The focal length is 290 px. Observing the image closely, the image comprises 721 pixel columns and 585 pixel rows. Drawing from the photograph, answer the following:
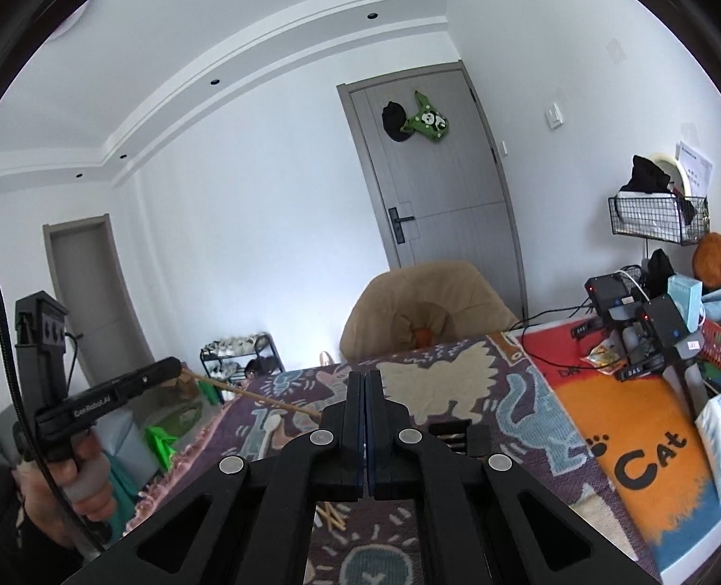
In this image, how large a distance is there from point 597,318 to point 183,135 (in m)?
2.684

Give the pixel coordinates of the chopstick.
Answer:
[258, 397]

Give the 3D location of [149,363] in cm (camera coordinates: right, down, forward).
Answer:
(-205.0, 66.0, 220.7)

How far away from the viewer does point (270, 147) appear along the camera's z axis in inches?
68.25

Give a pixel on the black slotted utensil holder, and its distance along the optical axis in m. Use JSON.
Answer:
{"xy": [450, 434], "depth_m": 0.245}

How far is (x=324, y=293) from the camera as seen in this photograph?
6.407 ft

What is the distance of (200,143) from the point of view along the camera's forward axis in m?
1.786

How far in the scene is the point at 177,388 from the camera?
2.256 meters

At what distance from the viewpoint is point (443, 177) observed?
1639 millimetres

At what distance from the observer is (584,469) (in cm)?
21.2

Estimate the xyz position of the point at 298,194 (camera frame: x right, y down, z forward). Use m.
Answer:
(-0.406, -0.648, 1.797)

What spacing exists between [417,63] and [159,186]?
7.266 feet

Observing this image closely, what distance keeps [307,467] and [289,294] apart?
198.6cm

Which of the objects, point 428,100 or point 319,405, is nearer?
point 319,405

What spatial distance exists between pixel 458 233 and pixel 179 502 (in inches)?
72.64

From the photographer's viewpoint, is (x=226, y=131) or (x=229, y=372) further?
(x=229, y=372)

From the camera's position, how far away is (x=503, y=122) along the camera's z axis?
125.3 centimetres

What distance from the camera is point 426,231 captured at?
174.8 cm

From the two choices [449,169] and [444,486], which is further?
[449,169]
